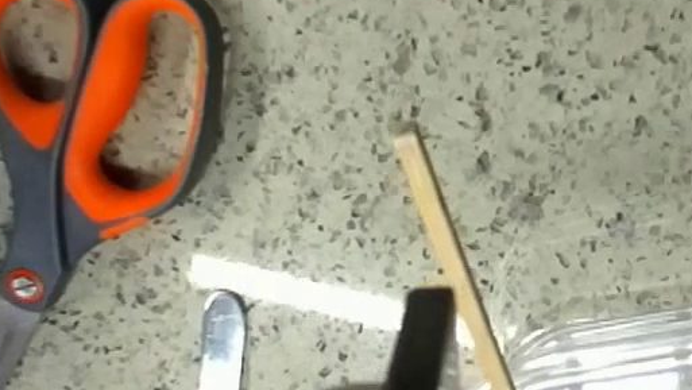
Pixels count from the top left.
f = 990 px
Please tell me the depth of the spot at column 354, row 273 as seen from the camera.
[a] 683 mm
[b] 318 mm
b
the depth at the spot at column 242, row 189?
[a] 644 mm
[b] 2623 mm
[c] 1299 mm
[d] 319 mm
d
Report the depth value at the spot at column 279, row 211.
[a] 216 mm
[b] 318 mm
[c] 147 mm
b
